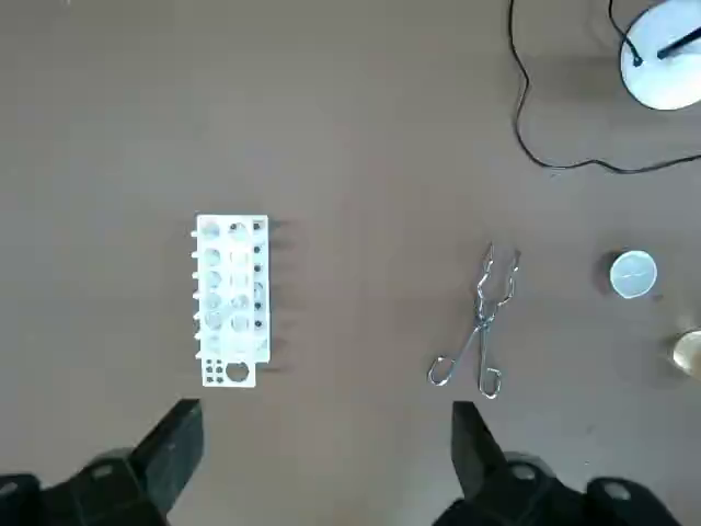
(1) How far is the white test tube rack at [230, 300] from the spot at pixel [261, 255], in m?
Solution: 0.099 metres
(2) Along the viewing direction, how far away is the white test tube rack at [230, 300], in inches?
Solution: 21.2 inches
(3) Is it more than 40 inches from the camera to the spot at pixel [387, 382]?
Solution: no
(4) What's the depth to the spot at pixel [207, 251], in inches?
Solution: 20.9 inches
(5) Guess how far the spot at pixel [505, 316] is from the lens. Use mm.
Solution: 633 millimetres
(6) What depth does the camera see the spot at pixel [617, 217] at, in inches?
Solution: 23.9 inches
